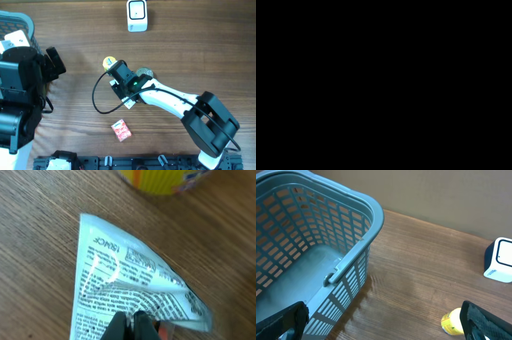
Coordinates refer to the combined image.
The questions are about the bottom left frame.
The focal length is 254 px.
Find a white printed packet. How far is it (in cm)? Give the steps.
Pixel: (117, 275)
Edge pixels: (74, 292), (205, 304)
Size in the image = √((205 − 74)² + (304 − 292)²) = 132 px
Actual size ≈ 6.7 cm
Depth = focal length × actual size / size in the image = 254 × 6.7 / 132 = 12.9 cm
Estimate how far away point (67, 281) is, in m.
0.13
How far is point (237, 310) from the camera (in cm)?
13.3
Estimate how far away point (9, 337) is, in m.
0.13
